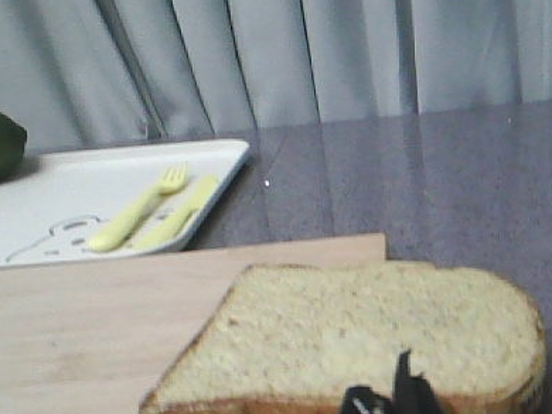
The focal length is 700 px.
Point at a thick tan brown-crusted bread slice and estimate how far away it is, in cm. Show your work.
Pixel: (297, 334)
Endpoints: (179, 356), (543, 353)
Apparent size = √((543 - 179)² + (356 - 353)²) = 364 px
Physical size ≈ 14.0 cm
Depth = focal length × physical size / apparent size = 700 × 14.0 / 364 = 26.9 cm
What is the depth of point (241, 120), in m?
0.772
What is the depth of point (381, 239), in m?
0.405
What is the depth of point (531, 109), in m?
0.726
